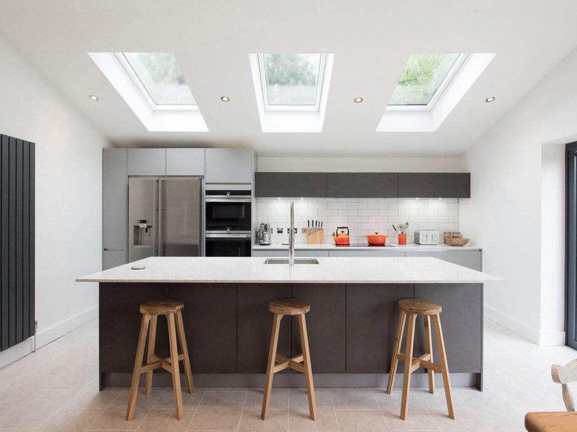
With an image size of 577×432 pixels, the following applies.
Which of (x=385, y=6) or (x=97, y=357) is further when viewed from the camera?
(x=97, y=357)

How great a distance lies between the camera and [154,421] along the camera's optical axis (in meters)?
2.27

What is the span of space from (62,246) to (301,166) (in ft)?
10.8

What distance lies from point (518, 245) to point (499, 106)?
159 cm

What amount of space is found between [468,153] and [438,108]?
1077 millimetres

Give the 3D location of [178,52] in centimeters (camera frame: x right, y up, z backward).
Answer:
(-100, 149, -324)

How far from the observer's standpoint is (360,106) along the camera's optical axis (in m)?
4.09

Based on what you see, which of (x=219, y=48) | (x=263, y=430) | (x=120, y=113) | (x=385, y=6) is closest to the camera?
(x=263, y=430)

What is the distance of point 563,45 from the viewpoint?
123 inches

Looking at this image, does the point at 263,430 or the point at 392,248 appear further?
the point at 392,248

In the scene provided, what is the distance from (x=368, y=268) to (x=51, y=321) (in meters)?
3.32

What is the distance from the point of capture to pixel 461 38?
9.84 feet

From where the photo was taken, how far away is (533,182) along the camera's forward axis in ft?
12.2

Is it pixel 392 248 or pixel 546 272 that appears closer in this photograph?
pixel 546 272

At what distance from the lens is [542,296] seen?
11.9 ft

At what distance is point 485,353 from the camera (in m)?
3.42

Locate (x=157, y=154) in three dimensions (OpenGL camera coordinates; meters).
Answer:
(-1.76, 0.84, -4.81)

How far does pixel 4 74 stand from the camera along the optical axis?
3.11 metres

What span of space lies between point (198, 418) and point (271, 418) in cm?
47

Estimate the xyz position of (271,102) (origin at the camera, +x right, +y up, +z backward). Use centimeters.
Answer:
(-22, 146, -458)

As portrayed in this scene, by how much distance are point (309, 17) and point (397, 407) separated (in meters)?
2.93

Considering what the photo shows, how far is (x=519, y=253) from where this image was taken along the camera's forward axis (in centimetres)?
394

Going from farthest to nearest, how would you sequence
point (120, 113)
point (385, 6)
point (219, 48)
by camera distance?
point (120, 113) → point (219, 48) → point (385, 6)
